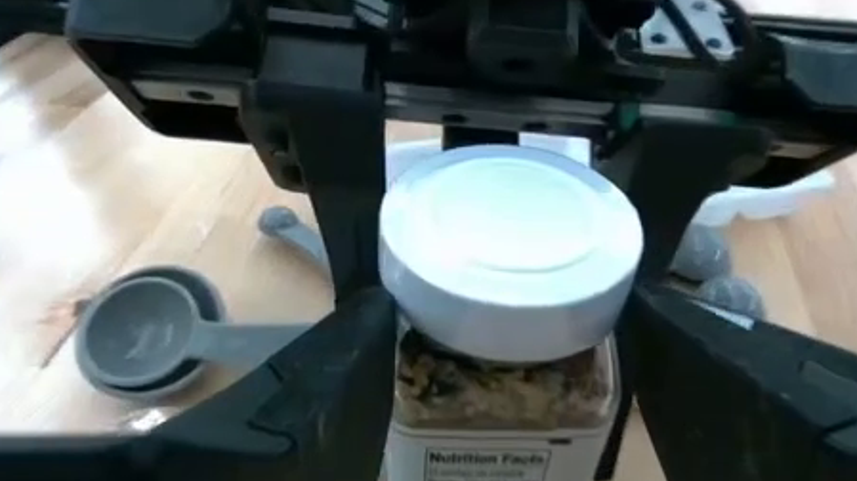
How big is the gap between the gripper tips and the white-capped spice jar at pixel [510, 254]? roughly 1.6 centimeters
